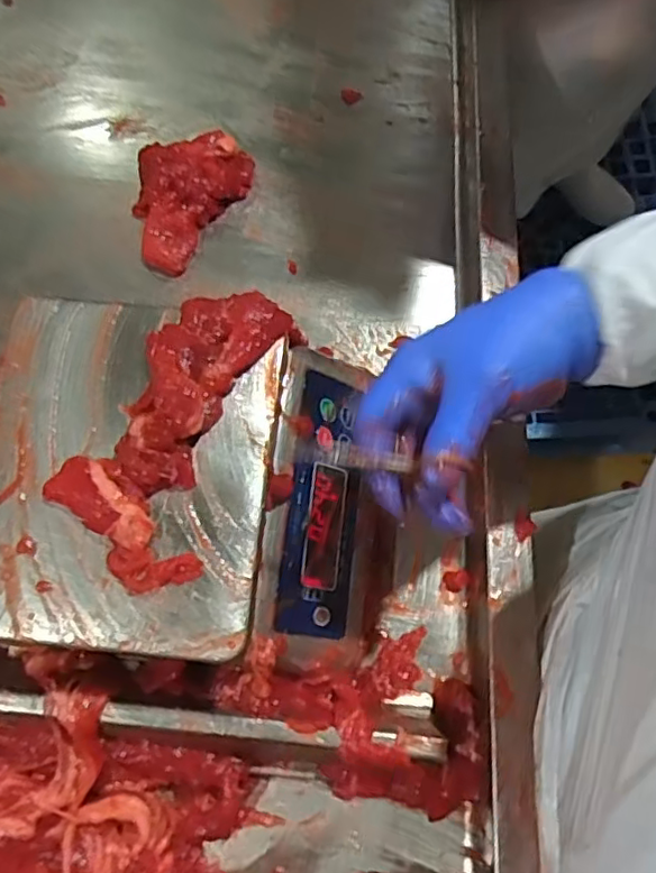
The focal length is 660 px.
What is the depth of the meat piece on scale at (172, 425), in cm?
41.8
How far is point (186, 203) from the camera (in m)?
0.585
